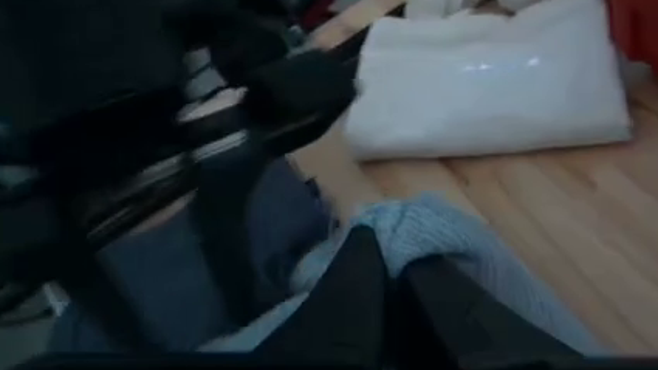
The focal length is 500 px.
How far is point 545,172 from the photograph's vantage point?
0.480 meters

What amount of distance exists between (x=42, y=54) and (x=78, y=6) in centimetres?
1.6

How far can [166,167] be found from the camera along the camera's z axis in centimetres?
19.0

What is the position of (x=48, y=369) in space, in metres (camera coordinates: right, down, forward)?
(-0.020, 0.013, 0.036)

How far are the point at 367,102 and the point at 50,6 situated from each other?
0.482 m

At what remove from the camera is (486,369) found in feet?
0.174

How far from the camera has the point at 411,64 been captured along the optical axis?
2.008 feet

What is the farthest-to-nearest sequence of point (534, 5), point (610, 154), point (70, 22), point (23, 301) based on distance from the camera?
1. point (23, 301)
2. point (534, 5)
3. point (610, 154)
4. point (70, 22)

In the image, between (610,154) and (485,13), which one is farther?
(485,13)

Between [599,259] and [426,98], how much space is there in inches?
9.83

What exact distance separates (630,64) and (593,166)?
138mm

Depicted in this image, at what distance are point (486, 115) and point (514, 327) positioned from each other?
477 millimetres

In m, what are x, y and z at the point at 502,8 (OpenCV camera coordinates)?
(0.216, -0.220, 0.610)

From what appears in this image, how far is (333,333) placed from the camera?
6.4cm

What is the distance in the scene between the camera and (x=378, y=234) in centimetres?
9.9

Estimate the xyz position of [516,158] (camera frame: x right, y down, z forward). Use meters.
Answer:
(0.189, -0.027, 0.503)

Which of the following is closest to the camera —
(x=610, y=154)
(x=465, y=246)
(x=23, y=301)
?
(x=465, y=246)

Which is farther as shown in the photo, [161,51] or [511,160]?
[511,160]

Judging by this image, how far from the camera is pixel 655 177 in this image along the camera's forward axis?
1.403ft

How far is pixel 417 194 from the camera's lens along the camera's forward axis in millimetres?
532

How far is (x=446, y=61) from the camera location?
1.944ft

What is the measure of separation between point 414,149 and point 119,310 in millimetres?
415

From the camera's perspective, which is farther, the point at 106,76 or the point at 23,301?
the point at 23,301
